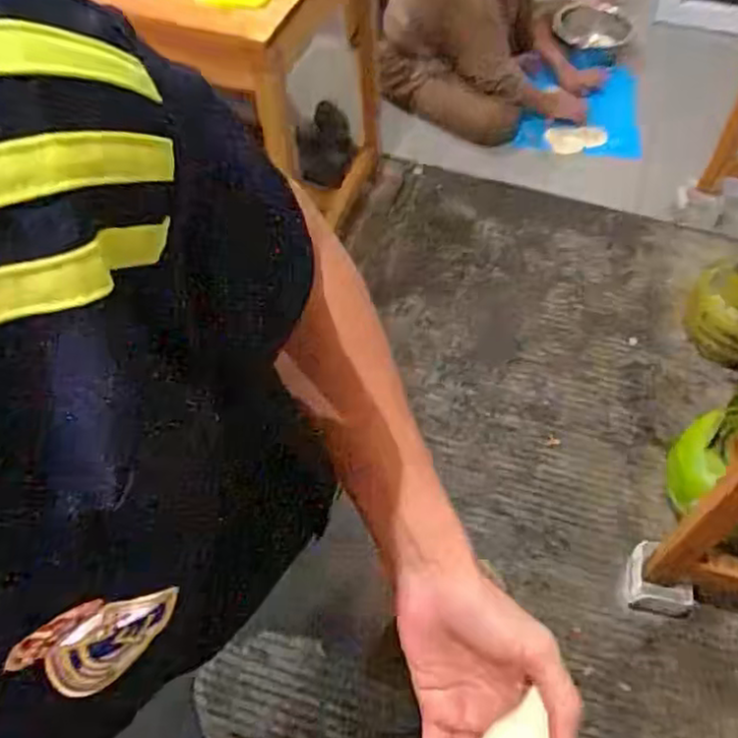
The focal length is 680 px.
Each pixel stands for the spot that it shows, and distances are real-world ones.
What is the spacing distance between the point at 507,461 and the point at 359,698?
72.7 cm

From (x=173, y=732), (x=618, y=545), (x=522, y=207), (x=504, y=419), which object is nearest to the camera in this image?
(x=173, y=732)

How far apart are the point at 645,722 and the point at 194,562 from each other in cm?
111.4

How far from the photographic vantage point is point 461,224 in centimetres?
189.1

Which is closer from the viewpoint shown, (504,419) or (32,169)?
(32,169)

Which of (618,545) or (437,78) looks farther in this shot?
(437,78)

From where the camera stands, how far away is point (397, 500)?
0.376 m

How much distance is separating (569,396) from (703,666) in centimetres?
62.0

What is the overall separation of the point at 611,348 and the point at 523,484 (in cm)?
42.7

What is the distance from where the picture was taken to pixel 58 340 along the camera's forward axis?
0.989ft

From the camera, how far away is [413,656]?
1.220 feet

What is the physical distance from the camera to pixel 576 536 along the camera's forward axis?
1.393 meters

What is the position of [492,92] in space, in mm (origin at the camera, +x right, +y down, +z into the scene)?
(368, -805, 1947)

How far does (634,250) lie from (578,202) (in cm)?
22.5

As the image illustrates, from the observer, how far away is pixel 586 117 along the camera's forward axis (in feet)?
6.992

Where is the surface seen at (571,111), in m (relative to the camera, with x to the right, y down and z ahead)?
(0.663, -0.836, 2.143)

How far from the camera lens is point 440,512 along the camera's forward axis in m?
0.370

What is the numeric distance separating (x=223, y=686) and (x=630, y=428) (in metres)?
1.010

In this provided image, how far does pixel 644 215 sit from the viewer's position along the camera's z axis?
1.883 m

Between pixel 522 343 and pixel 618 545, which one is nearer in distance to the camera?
pixel 618 545

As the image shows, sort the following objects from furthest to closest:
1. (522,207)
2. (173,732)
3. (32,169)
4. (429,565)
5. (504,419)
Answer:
(522,207), (504,419), (173,732), (429,565), (32,169)

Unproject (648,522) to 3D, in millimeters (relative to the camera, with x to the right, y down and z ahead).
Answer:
(559, 302, 1302)

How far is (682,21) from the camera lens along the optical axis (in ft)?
7.563
